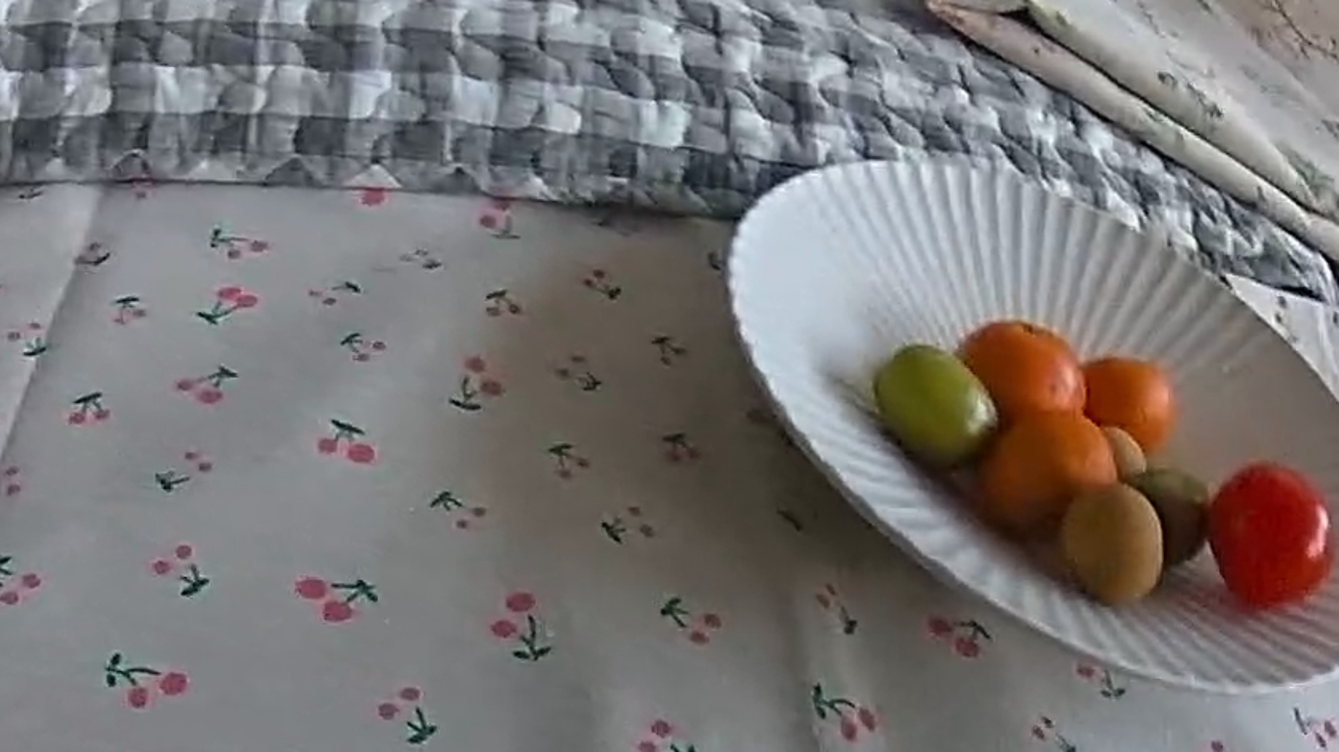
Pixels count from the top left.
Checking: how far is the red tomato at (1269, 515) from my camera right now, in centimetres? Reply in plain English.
From the viewpoint of this photo, the red tomato at (1269, 515) is 25.5 cm away.
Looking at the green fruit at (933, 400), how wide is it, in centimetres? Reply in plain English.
In reality, the green fruit at (933, 400) is 3.2 cm wide.
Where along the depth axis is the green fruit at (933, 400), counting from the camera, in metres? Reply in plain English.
The green fruit at (933, 400) is at a depth of 0.285 m.
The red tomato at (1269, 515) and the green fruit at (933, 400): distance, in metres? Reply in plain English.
The straight-line distance between the red tomato at (1269, 515) and the green fruit at (933, 400) is 0.094 m.
